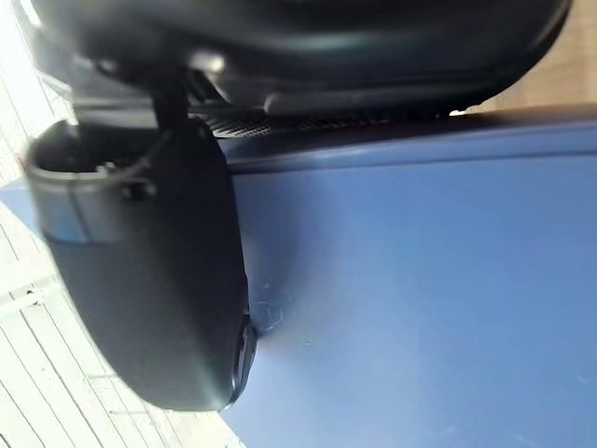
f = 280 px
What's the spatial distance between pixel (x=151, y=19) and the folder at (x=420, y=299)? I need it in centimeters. 7.1 cm.
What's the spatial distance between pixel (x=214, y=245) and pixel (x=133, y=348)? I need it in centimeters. 2.9 cm.
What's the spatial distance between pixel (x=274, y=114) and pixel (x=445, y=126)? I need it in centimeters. 3.4 cm.
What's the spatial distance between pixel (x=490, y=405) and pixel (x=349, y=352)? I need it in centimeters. 3.8 cm.
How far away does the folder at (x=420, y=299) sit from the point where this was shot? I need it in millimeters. 63 mm.
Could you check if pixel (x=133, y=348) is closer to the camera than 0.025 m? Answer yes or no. No.
